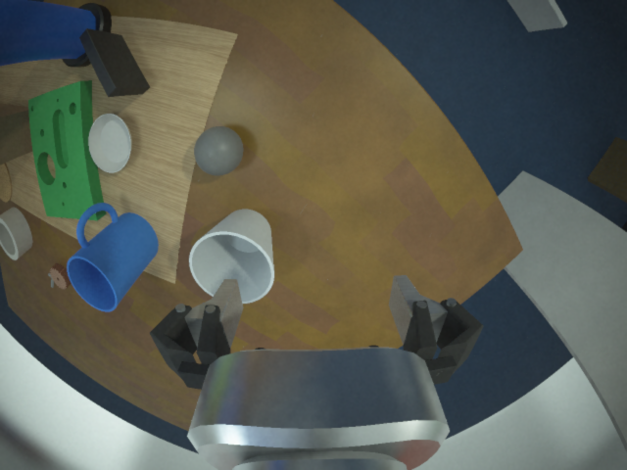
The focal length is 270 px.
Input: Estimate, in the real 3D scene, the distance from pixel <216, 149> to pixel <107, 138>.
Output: 18.2cm.
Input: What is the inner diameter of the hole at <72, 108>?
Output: 1.7cm.
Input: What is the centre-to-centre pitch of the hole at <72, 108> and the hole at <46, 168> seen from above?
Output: 11.7cm.
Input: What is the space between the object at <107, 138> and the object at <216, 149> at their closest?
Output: 9.3cm.
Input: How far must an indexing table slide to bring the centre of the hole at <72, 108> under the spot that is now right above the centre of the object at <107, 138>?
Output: 8.2cm.
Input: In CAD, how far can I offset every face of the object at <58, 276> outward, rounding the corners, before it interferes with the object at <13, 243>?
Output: 7.9cm.
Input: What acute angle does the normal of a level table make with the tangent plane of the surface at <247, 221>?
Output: 9 degrees.
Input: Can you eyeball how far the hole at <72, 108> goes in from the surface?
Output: 1.1cm.
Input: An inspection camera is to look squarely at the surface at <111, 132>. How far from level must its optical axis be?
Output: 90 degrees.
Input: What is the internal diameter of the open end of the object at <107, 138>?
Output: 7.4cm.
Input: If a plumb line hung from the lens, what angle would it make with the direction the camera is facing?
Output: 28 degrees.
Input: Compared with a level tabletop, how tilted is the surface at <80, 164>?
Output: 2 degrees.
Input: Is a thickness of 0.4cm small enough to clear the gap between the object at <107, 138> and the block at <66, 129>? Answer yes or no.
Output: Yes.
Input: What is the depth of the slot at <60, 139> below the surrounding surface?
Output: 1.3cm.
